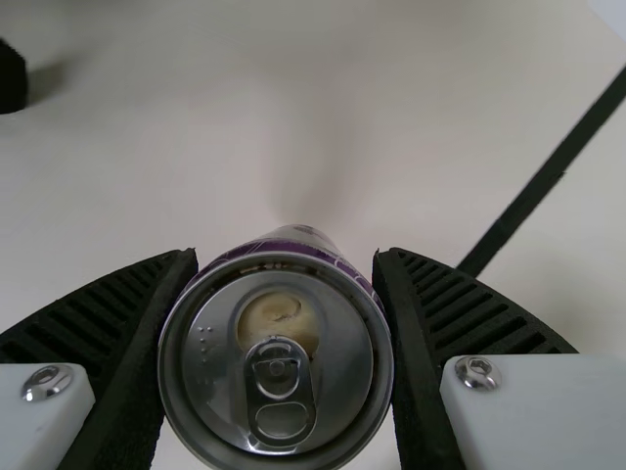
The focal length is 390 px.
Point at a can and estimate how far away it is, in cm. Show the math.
Location: (277, 356)
Edges: (158, 347), (390, 347)
Apparent span = 390 - 158 = 232 px
Real span: about 5.3 cm
Depth = focal length * real span / apparent span = 390 * 5.3 / 232 = 8.9 cm
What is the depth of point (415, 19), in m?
0.304
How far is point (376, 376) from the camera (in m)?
0.089
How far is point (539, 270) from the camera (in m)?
0.315
